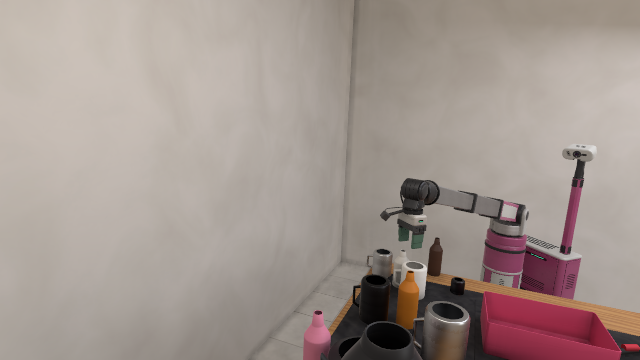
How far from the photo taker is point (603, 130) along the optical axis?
2.563 m

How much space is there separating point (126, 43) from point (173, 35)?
0.216m

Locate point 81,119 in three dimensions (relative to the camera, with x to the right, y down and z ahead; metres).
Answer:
(-0.721, -0.183, 1.075)

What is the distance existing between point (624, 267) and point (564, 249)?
1.010 meters

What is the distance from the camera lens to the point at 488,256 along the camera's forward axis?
2183 millimetres

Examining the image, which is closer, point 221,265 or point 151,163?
point 151,163

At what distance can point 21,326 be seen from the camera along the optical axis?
0.988 meters

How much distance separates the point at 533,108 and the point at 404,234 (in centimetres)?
210.1

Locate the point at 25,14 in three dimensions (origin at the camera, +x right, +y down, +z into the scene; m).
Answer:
(-0.758, -0.426, 0.916)

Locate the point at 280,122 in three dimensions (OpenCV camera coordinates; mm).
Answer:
(-241, -351, 2172)

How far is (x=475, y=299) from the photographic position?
1457 mm

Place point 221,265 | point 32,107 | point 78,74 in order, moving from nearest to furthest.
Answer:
point 32,107, point 78,74, point 221,265

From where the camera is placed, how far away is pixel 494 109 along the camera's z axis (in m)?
2.818

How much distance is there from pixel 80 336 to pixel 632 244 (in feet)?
11.120

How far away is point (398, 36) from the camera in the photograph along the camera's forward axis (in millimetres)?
3016

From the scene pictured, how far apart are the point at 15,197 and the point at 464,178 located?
287.8cm

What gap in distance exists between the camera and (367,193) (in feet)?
10.997

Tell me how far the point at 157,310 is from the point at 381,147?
231.6cm

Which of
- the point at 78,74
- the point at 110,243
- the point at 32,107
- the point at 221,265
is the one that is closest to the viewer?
the point at 32,107

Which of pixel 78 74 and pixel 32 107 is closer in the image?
pixel 32 107

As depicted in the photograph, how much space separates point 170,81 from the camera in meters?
1.367

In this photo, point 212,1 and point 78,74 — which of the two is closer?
point 78,74

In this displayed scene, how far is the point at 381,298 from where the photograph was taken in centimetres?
122.5
